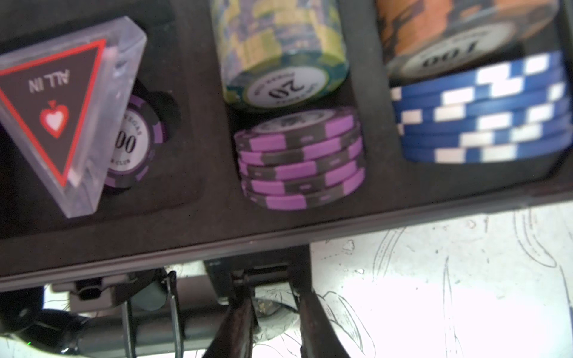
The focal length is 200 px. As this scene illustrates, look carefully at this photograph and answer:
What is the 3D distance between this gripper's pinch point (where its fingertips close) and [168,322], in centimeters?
6.1

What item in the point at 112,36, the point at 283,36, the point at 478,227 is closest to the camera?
the point at 283,36

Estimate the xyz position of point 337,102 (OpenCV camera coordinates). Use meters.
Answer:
(0.021, -0.024, 0.071)

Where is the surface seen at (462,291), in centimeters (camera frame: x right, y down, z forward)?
(9.8, 5.7, 10.6)

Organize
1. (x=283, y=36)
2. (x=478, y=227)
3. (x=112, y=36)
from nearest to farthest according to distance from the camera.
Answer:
(x=283, y=36) < (x=112, y=36) < (x=478, y=227)

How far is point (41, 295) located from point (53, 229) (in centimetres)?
5.1

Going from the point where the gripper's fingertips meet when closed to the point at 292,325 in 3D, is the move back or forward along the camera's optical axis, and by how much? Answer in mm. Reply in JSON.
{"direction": "forward", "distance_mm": 17}

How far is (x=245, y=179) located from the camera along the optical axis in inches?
2.41

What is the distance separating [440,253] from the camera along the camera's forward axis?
107 millimetres

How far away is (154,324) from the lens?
0.345 ft

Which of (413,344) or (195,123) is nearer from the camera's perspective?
(195,123)

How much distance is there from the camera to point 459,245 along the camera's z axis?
0.11 metres

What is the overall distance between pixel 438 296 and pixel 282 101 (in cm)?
12.5

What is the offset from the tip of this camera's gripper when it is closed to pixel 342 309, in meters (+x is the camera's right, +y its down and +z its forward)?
(0.036, 0.019, 0.016)

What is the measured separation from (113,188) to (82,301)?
0.04 m

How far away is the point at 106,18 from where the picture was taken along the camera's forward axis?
73 mm

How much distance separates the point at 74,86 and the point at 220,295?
0.09 metres

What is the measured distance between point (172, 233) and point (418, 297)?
4.96 inches

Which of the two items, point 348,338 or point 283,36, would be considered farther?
point 348,338

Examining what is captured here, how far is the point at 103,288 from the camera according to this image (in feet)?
0.24

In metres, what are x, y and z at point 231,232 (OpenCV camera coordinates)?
(-0.015, 0.018, 0.066)

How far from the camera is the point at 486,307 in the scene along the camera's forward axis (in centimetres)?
10.5

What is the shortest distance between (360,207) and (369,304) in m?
0.08

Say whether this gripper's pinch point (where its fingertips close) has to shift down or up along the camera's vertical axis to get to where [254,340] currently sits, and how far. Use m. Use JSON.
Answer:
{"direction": "down", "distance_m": 0.029}

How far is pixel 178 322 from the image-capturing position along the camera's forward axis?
0.10 metres

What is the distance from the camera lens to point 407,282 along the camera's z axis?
10.9cm

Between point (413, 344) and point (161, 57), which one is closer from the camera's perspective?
point (161, 57)
